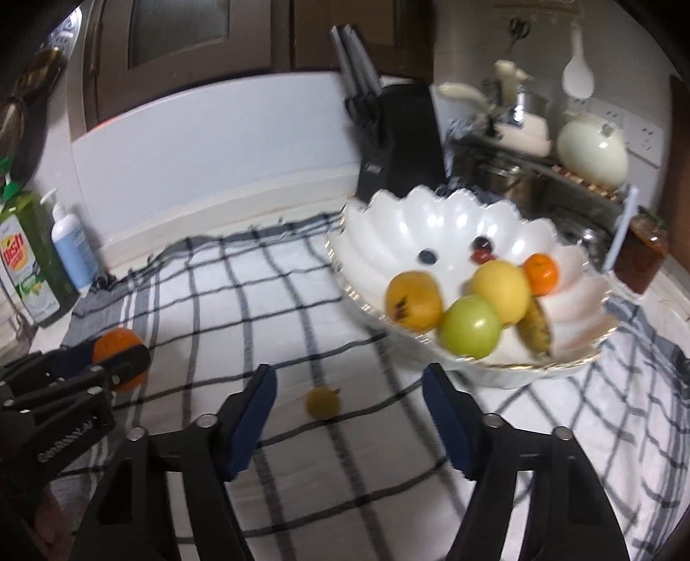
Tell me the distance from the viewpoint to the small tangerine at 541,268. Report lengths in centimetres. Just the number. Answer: 23.0
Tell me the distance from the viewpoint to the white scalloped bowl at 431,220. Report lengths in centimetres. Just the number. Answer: 32.1
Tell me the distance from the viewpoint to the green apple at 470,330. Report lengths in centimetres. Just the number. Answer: 17.1
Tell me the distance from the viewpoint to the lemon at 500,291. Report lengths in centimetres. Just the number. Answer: 19.1
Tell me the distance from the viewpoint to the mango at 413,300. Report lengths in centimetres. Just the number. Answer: 19.2
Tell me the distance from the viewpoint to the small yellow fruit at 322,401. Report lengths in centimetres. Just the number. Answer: 16.0
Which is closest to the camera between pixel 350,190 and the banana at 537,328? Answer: banana at 537,328
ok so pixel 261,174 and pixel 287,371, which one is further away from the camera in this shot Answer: pixel 261,174
